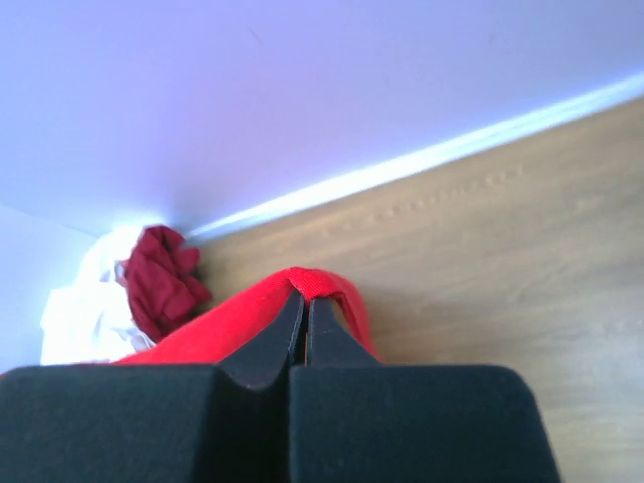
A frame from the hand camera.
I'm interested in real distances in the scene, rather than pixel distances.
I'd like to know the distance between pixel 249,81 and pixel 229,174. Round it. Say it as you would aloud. twenty-three centimetres
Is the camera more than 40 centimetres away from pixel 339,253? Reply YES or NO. YES
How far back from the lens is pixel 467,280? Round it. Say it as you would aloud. fifty-seven centimetres
